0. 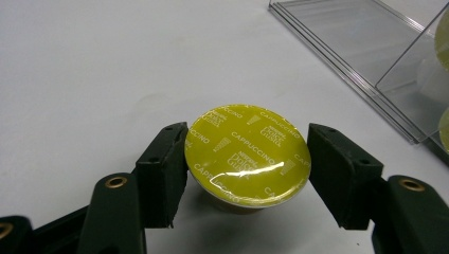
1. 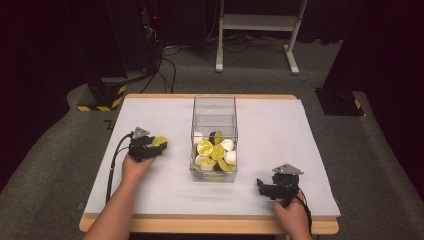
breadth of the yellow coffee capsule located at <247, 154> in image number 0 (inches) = 2.0
